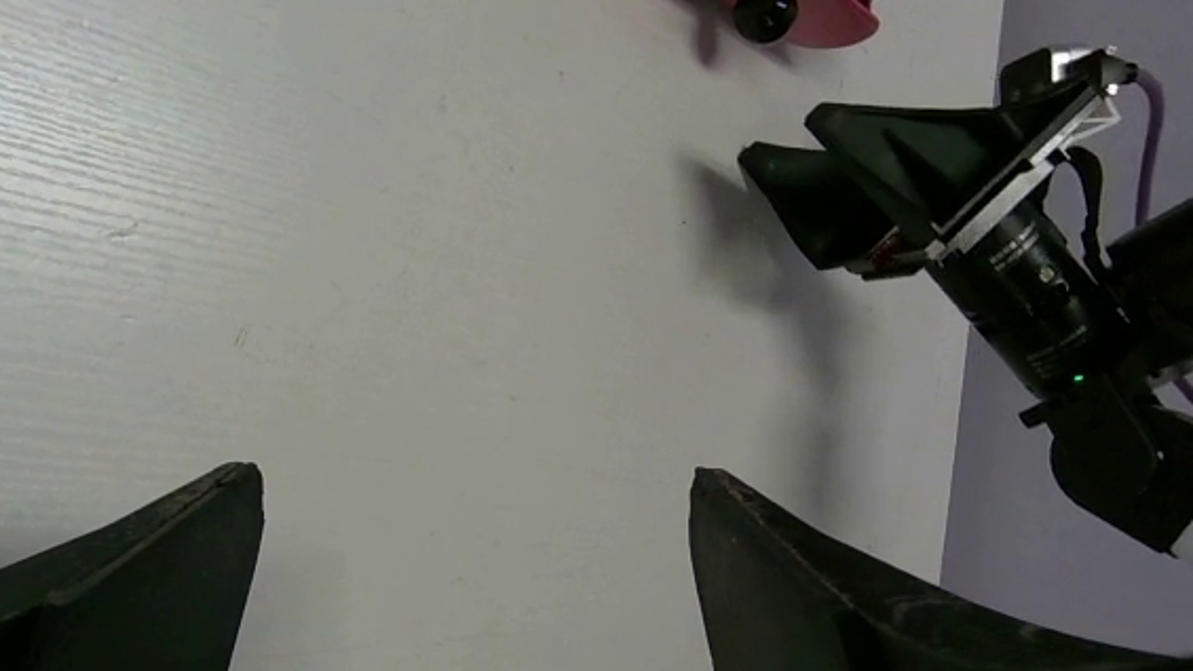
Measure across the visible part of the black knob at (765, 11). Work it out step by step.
Actual span ≈ 3.0 cm
Edges: (733, 11), (797, 11)
Span in pixels = 797 − 733 = 64 px
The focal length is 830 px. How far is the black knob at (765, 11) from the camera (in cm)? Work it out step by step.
Distance from the camera = focal length × actual span / span in pixels = 830 × 3.0 / 64 = 38.9 cm
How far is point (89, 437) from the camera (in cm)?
24.6
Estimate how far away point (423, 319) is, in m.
0.32
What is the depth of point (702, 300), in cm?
44.6
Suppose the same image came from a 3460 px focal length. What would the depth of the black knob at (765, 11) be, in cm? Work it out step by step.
Distance from the camera = focal length × actual span / span in pixels = 3460 × 3.0 / 64 = 162.2 cm
